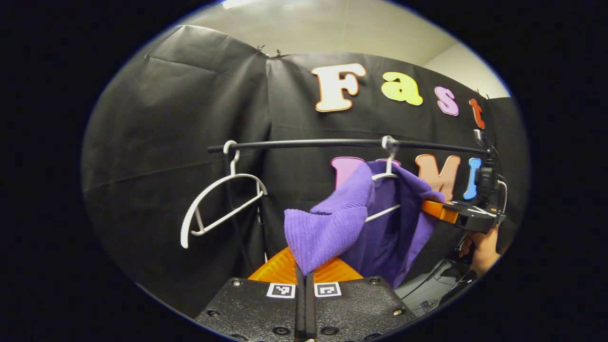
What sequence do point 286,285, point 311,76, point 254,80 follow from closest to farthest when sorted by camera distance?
point 286,285
point 254,80
point 311,76

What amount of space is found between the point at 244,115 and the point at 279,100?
0.735ft

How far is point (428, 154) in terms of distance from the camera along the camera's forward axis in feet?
1.740

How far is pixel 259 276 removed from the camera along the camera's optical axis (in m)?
0.076

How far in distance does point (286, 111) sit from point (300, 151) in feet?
0.767

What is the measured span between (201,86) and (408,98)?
88.0 centimetres

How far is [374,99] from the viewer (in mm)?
577

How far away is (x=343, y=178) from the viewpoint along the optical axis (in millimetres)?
657

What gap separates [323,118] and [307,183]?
344 millimetres

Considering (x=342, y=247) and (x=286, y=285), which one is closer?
(x=286, y=285)

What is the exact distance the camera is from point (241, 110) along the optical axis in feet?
1.652

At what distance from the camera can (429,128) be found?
20.49 inches

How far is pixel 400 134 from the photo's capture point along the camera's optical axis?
1.855ft

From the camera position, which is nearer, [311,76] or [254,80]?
[254,80]

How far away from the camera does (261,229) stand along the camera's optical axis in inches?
26.92

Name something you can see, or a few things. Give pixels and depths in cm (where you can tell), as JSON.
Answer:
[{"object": "black rail", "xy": [342, 143], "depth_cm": 28.7}, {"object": "purple sweater", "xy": [332, 228]}, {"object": "white hanger", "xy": [389, 166]}, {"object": "empty hanger", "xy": [216, 209]}]

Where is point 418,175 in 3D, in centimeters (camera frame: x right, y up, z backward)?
(53.2, -0.8, -56.2)

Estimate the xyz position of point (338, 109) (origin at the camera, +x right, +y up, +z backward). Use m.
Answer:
(0.158, 0.327, -0.620)
